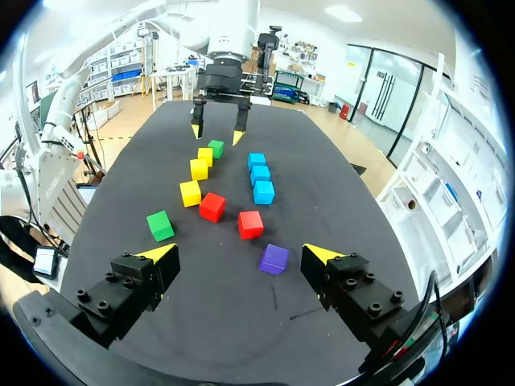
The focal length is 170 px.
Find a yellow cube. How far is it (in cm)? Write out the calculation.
Location: (190, 189)
Opposite edges: (188, 182), (193, 205)
Size in the image = √((193 - 188)² + (205 - 182)²) = 24 px
True size ≈ 3.9 cm
Depth = focal length × true size / size in the image = 170 × 3.9 / 24 = 27.6 cm
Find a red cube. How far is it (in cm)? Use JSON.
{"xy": [251, 227], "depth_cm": 23.2}
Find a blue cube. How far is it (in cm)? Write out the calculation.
Location: (263, 188)
Opposite edges: (263, 181), (263, 204)
Size in the image = 204 - 181 = 23 px
True size ≈ 4.1 cm
Depth = focal length × true size / size in the image = 170 × 4.1 / 23 = 30.3 cm
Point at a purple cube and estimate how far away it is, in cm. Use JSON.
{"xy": [274, 259], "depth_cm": 20.0}
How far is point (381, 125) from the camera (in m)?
2.787
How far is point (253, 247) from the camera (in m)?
0.241
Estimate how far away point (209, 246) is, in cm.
23.2
